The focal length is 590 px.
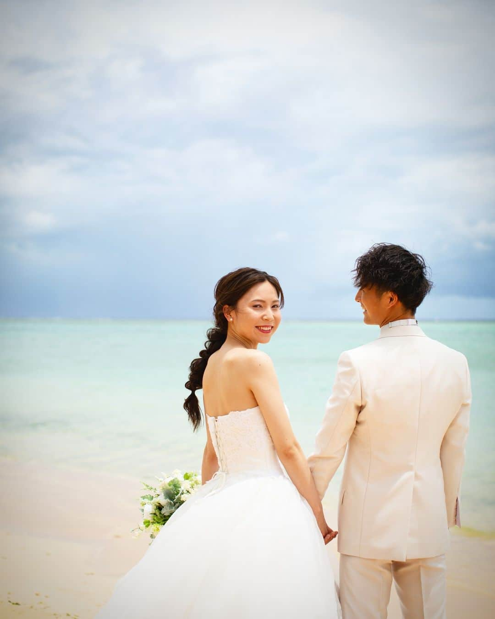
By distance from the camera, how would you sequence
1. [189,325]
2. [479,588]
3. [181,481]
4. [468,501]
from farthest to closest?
[189,325] > [468,501] > [479,588] > [181,481]

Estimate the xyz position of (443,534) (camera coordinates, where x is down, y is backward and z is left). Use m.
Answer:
(0.84, -2.20, -0.73)

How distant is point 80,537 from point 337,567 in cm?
244

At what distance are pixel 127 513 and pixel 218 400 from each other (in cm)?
430

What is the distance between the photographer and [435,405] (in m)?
2.17

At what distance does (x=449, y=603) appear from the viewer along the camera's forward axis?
4.07m

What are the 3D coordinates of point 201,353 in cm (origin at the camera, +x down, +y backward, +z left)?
(21, -275, 21)

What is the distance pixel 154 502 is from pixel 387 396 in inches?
48.2

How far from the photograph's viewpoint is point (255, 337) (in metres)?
2.54

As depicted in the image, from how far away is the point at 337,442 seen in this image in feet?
7.24

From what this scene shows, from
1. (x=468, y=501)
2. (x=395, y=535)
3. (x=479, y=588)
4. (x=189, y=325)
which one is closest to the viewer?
(x=395, y=535)

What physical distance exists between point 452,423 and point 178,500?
125cm

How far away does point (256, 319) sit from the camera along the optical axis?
252 cm

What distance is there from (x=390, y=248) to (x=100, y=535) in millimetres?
4423

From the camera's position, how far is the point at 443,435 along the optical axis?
2.26m

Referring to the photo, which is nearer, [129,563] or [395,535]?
[395,535]

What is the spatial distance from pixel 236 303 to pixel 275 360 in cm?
2093

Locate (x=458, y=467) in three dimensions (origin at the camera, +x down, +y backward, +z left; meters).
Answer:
(0.61, -2.27, -0.82)

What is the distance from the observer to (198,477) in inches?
108

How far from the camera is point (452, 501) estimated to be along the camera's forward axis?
2.34m

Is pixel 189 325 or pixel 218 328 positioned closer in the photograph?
pixel 218 328

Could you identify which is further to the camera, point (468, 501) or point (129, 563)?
point (468, 501)

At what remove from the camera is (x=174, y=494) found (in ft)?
8.76
